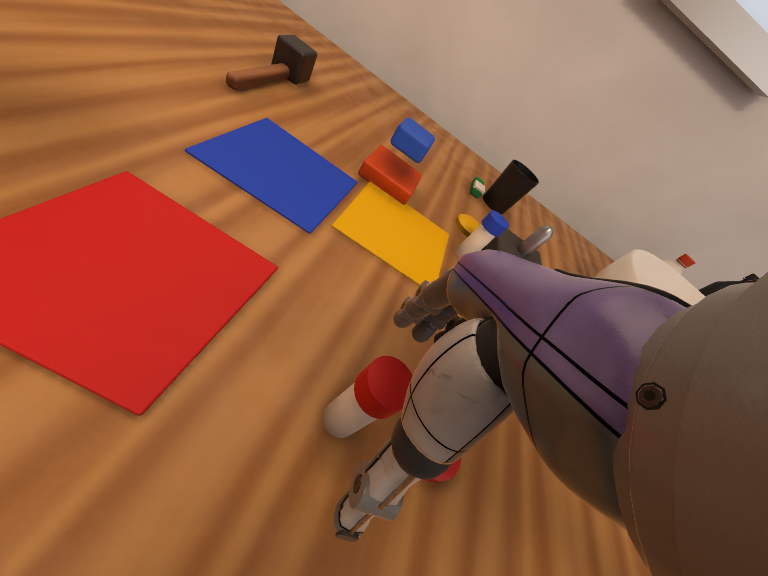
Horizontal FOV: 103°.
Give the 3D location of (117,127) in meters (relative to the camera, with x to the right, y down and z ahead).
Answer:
(-0.235, -0.141, 0.270)

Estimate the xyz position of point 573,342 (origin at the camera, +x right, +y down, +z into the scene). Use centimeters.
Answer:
(3.7, 1.1, 6.1)

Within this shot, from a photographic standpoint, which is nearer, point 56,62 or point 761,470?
point 761,470

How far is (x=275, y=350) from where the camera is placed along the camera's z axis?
8.85 inches

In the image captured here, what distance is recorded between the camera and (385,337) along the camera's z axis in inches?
11.18

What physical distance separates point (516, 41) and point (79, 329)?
914mm

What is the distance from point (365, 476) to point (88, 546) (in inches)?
5.04

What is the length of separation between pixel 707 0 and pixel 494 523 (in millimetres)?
916

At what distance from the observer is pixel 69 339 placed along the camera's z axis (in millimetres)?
167

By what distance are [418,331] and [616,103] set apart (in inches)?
33.53

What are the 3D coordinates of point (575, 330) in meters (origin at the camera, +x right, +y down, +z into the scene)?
(0.039, 0.009, 0.062)

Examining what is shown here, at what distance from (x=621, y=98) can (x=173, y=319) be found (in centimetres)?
96.5

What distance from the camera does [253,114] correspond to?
0.387m

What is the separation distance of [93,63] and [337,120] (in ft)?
0.958

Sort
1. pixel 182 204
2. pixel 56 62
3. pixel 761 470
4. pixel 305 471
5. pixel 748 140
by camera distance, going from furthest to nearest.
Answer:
pixel 748 140, pixel 56 62, pixel 182 204, pixel 305 471, pixel 761 470

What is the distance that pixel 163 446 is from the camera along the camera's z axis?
16.4 centimetres

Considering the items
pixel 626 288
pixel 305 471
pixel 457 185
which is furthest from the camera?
pixel 457 185

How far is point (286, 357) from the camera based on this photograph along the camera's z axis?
0.741ft

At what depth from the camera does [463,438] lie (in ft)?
0.296

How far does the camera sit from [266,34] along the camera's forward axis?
0.555m

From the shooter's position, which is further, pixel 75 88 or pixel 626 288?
pixel 75 88

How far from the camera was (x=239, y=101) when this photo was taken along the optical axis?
1.273ft
